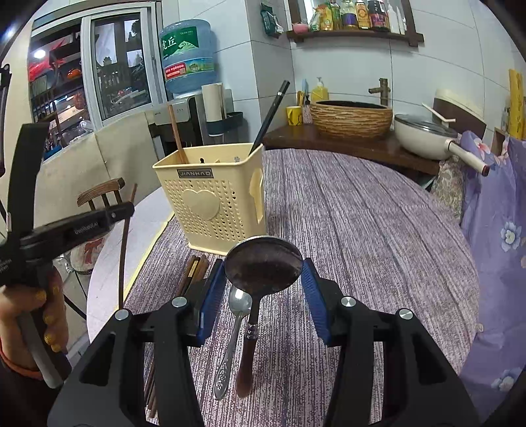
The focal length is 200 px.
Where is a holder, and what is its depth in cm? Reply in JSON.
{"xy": [213, 204], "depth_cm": 24.4}
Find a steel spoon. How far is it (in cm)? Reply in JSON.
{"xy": [239, 302], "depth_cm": 22.1}
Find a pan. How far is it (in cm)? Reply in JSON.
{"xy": [423, 135], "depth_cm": 47.7}
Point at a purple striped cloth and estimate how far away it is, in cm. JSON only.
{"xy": [361, 230], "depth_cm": 31.3}
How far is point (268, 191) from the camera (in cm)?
45.2
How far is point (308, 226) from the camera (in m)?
0.338
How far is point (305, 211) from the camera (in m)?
0.374
